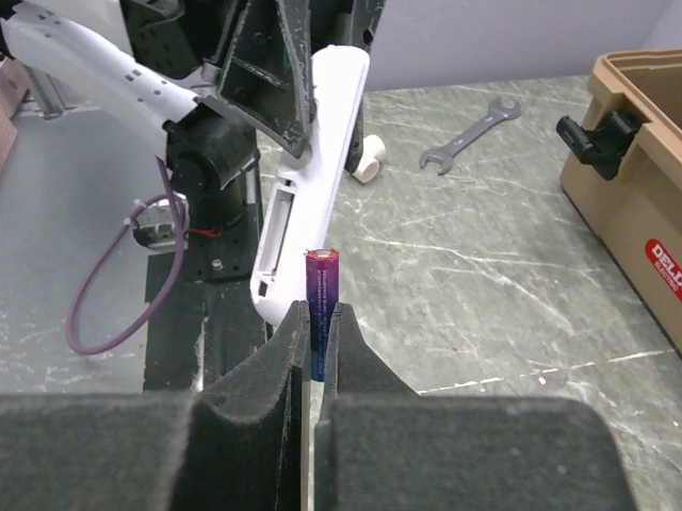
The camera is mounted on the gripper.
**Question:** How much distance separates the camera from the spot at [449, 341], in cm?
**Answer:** ~47.6cm

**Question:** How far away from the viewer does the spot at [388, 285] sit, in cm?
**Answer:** ~51.7cm

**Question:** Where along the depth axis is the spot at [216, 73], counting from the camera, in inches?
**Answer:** ~10.2in

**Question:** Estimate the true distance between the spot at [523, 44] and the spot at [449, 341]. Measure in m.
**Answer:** ~0.572m

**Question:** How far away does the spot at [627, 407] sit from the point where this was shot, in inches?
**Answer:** ~17.1in

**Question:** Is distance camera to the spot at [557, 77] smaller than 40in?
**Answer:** yep

